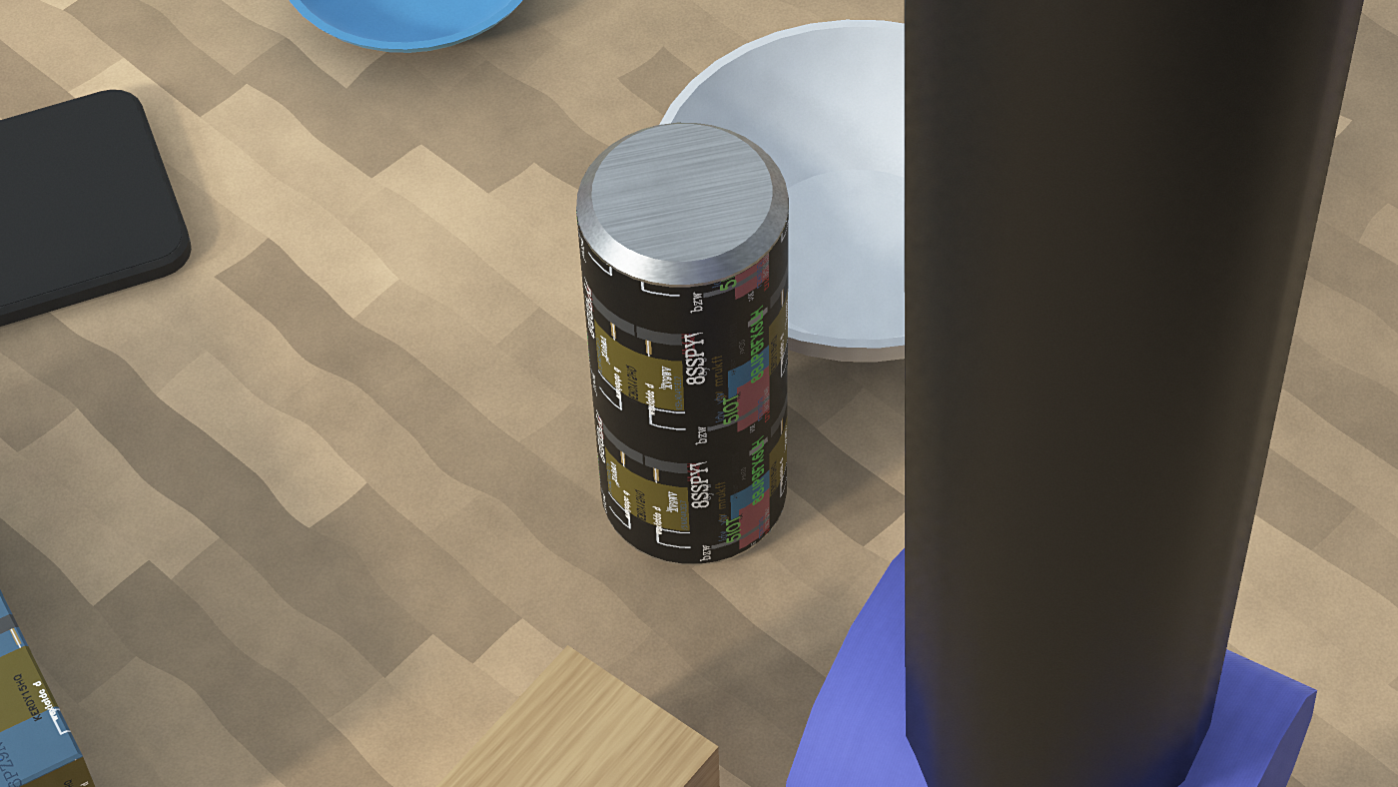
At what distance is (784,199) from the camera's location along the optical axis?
69.6 cm

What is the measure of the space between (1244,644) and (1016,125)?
1.466 ft

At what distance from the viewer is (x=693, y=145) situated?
2.307 ft

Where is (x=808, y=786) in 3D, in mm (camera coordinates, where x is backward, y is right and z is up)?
(-550, 22, -77)

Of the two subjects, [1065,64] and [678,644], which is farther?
[678,644]

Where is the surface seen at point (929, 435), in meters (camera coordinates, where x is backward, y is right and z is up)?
(-0.432, 0.036, -0.007)

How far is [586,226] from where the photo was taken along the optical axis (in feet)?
2.270

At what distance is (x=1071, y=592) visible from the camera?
0.442 metres

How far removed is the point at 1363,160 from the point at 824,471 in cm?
20.7

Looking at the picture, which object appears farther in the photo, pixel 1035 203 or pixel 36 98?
pixel 36 98

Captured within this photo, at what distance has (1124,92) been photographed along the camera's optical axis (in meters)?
0.335

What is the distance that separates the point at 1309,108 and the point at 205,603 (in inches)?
19.38

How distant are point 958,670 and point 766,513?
29.7 cm

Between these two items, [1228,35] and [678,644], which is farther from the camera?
[678,644]

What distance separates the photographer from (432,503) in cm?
80.2

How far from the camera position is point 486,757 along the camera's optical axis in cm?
69.6

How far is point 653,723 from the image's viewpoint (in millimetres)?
701
